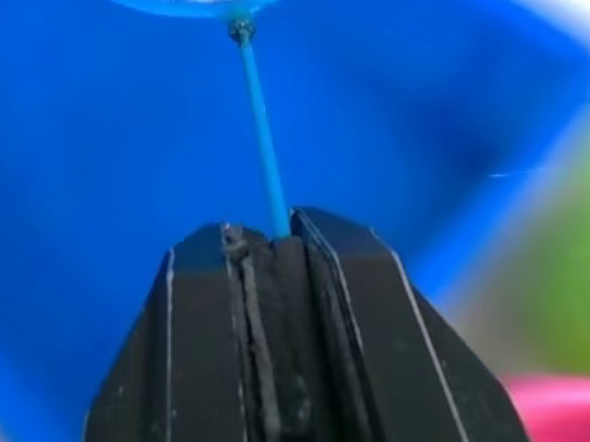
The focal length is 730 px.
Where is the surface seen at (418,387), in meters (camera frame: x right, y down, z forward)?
(0.010, 0.014, 0.062)

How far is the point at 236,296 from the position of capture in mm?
70

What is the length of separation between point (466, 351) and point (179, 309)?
26mm

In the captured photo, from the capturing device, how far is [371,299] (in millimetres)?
68

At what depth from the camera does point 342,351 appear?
6.4cm

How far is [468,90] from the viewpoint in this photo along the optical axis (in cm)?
22.6

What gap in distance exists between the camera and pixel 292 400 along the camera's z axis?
63 mm

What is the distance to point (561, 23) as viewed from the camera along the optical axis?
0.679 ft

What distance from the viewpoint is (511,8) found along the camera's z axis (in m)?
0.207

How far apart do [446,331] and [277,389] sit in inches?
0.65

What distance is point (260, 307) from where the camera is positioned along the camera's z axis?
7.1 cm

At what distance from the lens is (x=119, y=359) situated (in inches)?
2.55

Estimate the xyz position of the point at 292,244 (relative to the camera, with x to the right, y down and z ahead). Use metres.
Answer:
(0.000, 0.003, 0.081)

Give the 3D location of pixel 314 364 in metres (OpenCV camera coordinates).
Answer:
(0.002, 0.013, 0.067)
